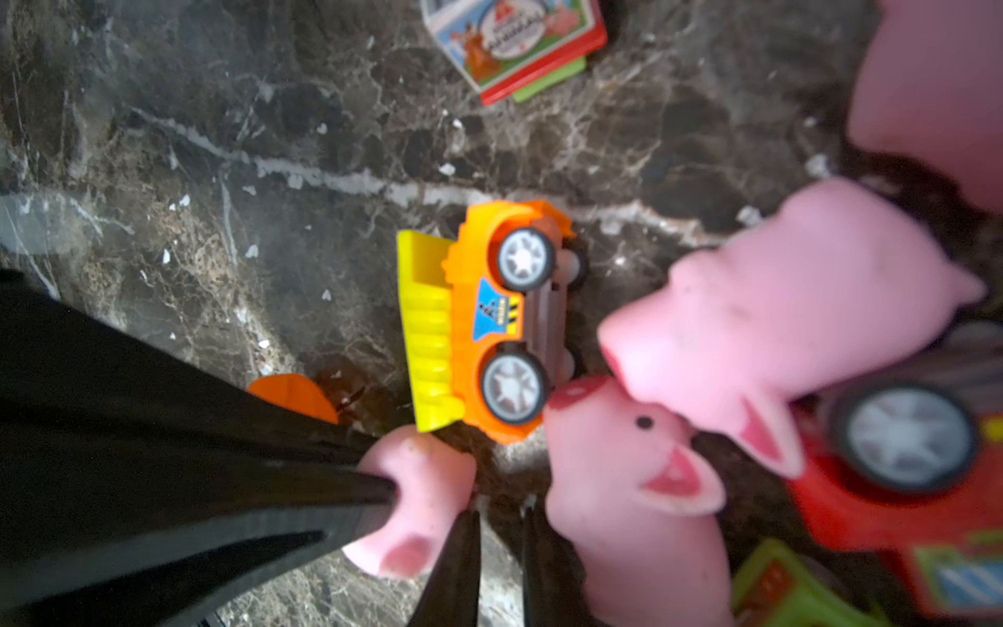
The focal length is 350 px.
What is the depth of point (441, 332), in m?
0.076
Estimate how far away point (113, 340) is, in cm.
6.4
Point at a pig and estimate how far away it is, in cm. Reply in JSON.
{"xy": [424, 489], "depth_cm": 8.6}
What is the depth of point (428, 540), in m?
0.090
